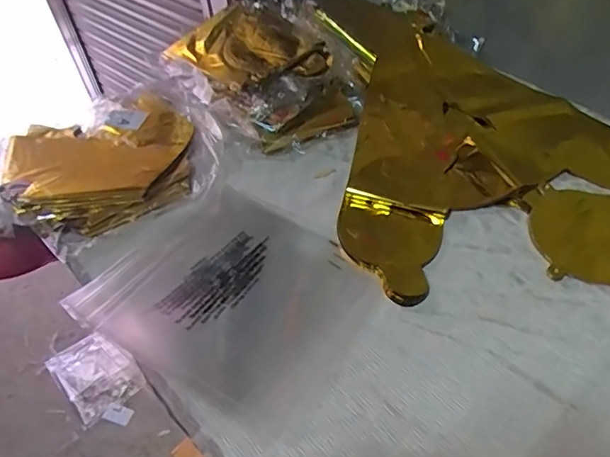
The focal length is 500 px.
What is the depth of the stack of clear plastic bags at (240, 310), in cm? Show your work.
Edges: (120, 259), (318, 388)
True size ≈ 21.4 cm
Apparent size = √((318 − 120)² + (388 − 259)²) = 236 px
Distance = focal length × true size / apparent size = 500 × 21.4 / 236 = 45.3 cm
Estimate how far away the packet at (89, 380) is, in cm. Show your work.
Edges: (79, 340), (121, 404)
True size ≈ 19.0 cm
Apparent size = √((121 − 79)² + (404 − 340)²) = 77 px
Distance = focal length × true size / apparent size = 500 × 19.0 / 77 = 123.4 cm
